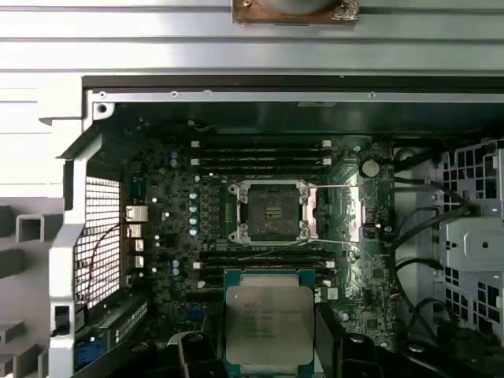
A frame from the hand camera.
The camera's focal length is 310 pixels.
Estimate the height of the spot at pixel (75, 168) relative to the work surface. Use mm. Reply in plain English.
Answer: Its height is 152 millimetres.
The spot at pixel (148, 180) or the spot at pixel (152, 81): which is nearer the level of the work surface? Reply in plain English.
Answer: The spot at pixel (148, 180) is lower.
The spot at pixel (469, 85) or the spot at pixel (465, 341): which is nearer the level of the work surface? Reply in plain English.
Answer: It's the spot at pixel (465, 341).
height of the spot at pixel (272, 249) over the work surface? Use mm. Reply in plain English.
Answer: It's 15 millimetres up.
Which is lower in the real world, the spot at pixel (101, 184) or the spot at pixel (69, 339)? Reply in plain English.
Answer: The spot at pixel (101, 184) is lower.
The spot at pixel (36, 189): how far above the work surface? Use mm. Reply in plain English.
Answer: Its height is 0 millimetres.
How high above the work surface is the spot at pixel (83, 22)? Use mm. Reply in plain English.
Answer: It's 0 millimetres up.
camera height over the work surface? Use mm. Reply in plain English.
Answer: It's 379 millimetres up.
